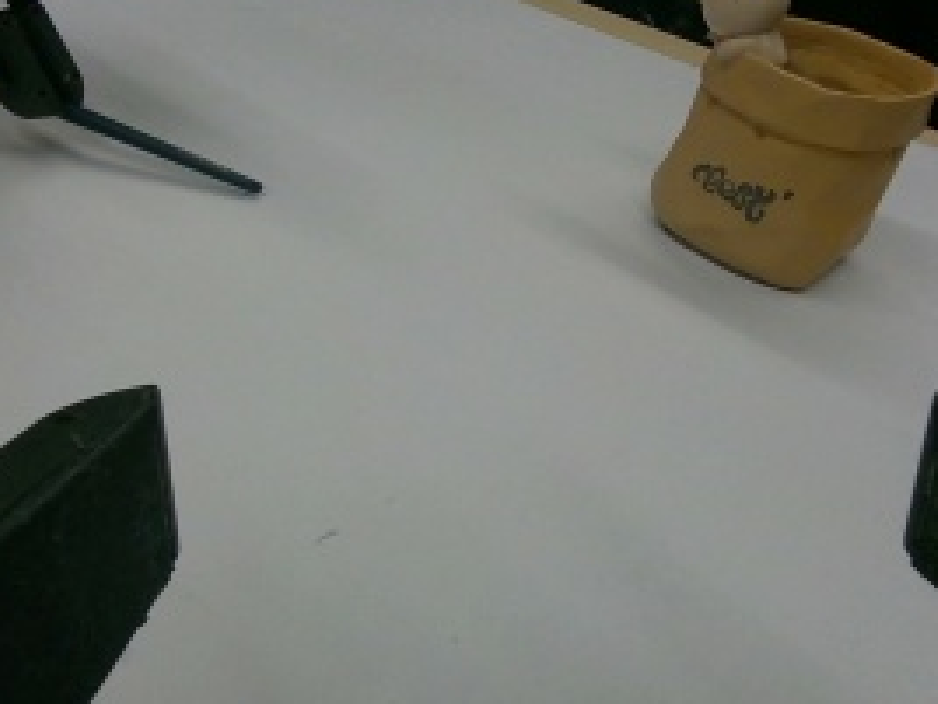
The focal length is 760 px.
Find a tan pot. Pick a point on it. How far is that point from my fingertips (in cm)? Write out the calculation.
Where the fingertips would meet: pixel (534, 425), depth ≈ 11.2 cm
Tan pot: pixel (771, 180), depth ≈ 26.4 cm
Ahead = object depth - fingertip depth = 26.4 - 11.2 = 15.2 cm
Right of the fingertips ≈ 9.5 cm
Down from the fingertips ≈ -7.4 cm
Total distance = √(ahead² + right² + down²) = √(15.2² + 9.5² + (-7.4)²) = 19.4 cm
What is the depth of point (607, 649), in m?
0.17
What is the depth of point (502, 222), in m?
0.31
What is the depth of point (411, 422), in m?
0.22
